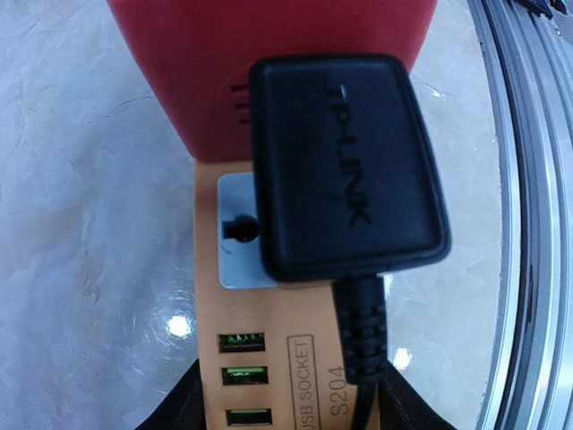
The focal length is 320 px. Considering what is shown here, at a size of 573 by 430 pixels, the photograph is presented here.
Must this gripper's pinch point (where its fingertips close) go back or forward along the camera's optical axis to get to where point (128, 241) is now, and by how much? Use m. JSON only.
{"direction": "forward", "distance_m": 0.020}

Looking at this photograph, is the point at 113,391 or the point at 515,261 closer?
the point at 113,391

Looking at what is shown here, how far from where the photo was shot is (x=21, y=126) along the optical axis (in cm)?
12.3

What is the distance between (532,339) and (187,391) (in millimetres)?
172

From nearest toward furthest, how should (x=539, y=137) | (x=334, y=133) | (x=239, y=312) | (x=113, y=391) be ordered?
(x=334, y=133) → (x=239, y=312) → (x=113, y=391) → (x=539, y=137)

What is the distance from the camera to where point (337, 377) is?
0.07 metres

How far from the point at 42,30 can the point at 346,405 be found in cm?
26.2

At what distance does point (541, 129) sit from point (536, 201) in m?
0.05

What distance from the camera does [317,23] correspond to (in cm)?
4.5

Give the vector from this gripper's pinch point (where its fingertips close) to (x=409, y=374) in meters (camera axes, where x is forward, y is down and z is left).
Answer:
(0.017, 0.014, -0.048)

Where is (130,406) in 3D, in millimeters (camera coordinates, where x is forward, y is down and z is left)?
(97, 74, 61)

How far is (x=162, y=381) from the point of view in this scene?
0.333 ft

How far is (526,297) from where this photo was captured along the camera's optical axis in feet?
0.44

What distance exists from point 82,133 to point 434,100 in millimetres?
180

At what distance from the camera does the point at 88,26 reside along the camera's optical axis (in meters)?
0.14

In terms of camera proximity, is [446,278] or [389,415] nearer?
[389,415]

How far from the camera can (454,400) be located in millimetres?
109

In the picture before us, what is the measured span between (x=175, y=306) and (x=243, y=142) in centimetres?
7.0

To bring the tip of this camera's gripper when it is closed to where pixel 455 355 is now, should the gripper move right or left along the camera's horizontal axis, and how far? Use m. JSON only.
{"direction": "right", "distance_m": 0.071}

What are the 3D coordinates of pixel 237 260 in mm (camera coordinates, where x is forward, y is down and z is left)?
(77, 11, 12)

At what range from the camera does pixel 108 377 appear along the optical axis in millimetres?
99

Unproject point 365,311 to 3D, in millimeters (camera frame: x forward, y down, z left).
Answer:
(54, 17, -14)

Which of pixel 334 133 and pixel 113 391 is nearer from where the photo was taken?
pixel 334 133

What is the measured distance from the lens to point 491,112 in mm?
156

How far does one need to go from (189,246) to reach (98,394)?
73mm

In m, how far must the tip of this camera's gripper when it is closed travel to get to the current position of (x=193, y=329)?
0.04

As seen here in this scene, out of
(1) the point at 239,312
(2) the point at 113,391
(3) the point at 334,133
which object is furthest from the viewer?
(2) the point at 113,391
